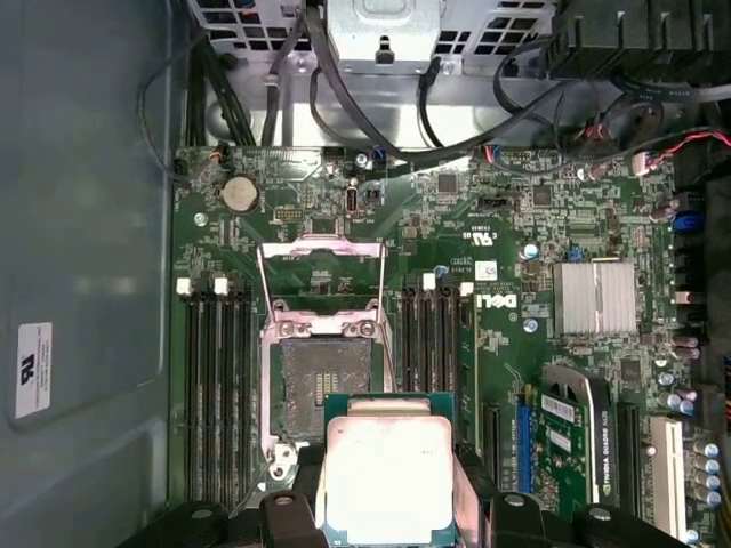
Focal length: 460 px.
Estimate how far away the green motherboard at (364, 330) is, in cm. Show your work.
Physical span: about 29.7 cm
Endpoints: (172, 324), (671, 340)
Span in the image = sqrt((671 - 172)^2 + (340 - 324)^2) = 499 px
Distance from the camera = focal length * physical span / span in the image = 460 * 29.7 / 499 = 27.4 cm
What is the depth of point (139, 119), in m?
0.23
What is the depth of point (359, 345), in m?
0.26
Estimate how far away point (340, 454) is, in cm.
14.9
